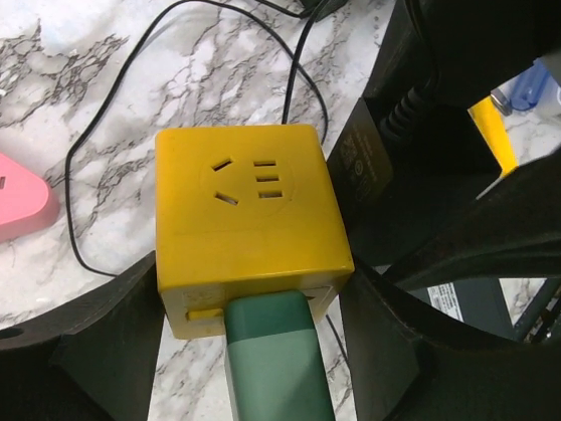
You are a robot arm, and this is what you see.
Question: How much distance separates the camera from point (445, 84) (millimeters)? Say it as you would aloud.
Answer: one hundred thirty-two millimetres

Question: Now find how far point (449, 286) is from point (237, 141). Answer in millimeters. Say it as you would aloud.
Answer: two hundred twenty-five millimetres

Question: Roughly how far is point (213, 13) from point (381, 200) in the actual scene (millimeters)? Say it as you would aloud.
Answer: two hundred forty-three millimetres

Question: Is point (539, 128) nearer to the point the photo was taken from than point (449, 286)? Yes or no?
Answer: no

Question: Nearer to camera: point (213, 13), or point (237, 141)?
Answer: point (237, 141)

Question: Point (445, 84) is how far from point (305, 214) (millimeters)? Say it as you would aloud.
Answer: sixty-five millimetres

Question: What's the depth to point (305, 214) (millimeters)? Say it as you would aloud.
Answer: one hundred twenty-four millimetres

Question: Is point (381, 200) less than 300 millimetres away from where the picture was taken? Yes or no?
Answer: yes

